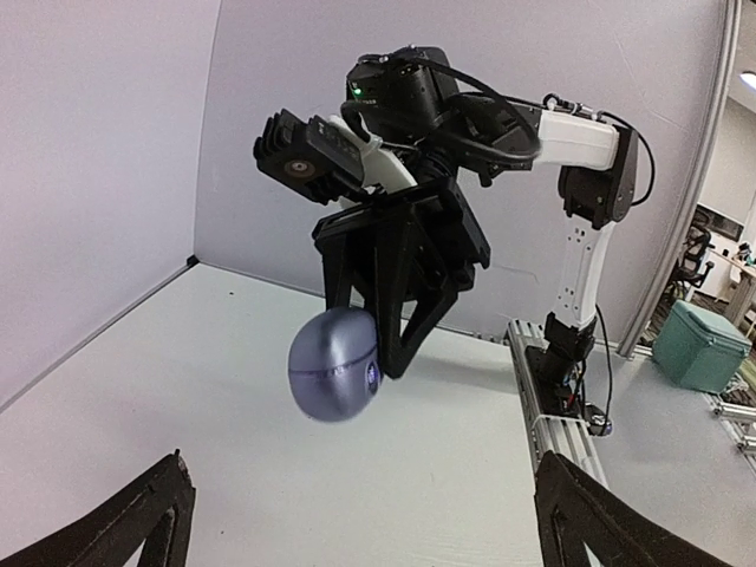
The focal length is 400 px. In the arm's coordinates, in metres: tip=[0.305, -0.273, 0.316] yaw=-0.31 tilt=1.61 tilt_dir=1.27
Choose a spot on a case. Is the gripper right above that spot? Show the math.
Case: pixel (337, 364)
Where the gripper would land: below the image
Error right in the image ~ -0.012 m
Error up in the image ~ 0.062 m
Image right, in the arm's axes = (cos(yaw), sin(yaw)) = (cos(-0.31), sin(-0.31)) = (0.952, -0.305)
Image up, in the arm's axes = (-sin(yaw), cos(yaw)) = (0.305, 0.952)
Move = error right * image right + error up * image up = -0.012 * (0.952, -0.305) + 0.062 * (0.305, 0.952) = (0.007, 0.063) m
Target = tip + move = (0.305, -0.273) + (0.007, 0.063) = (0.312, -0.210) m
Length of the move = sqrt(0.007**2 + 0.063**2) = 0.063 m
Lined up (within 0.02 m)? 0.063 >= 0.02, so no
